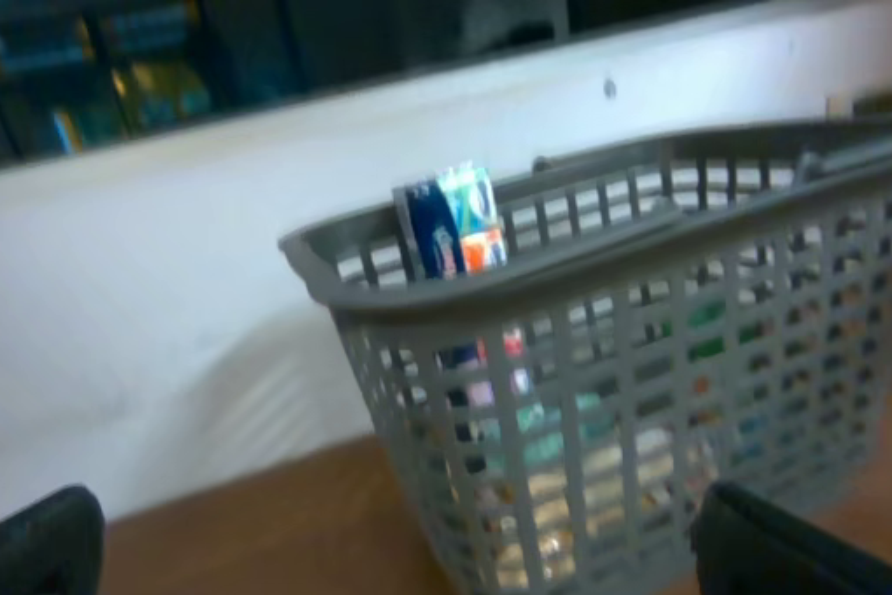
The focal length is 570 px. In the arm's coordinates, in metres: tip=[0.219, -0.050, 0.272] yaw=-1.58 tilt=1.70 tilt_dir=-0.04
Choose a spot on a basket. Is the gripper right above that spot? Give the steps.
Basket: pixel (695, 291)
Going straight down, the gripper lands: below the image
Offset right in the image ≈ 0.140 m
Offset up in the image ≈ 0.209 m
Image right, in the arm's axes = (cos(yaw), sin(yaw)) = (cos(-1.58), sin(-1.58)) = (-0.009, -1.000)
Image up, in the arm's axes = (-sin(yaw), cos(yaw)) = (1.000, -0.009)
Move = offset right × image right + offset up × image up = 0.140 × (-0.009, -1.000) + 0.209 × (1.000, -0.009) = (0.208, -0.142) m
Target = tip + move = (0.219, -0.050) + (0.208, -0.142) = (0.427, -0.192) m
Length of the move = √(0.208² + (-0.142)²) = 0.252 m
Lined up (within 0.02 m)? 0.252 ≥ 0.02, so no
